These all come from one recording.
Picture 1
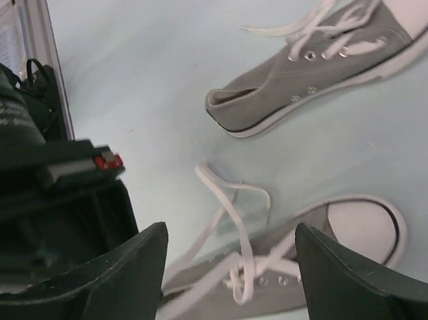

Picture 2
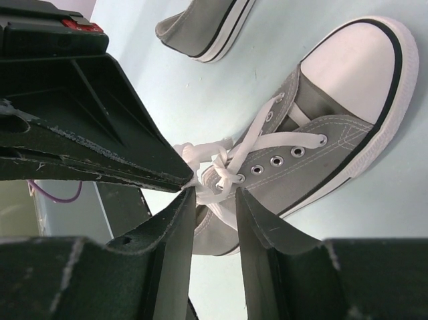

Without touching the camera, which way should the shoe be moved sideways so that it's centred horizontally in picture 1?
left
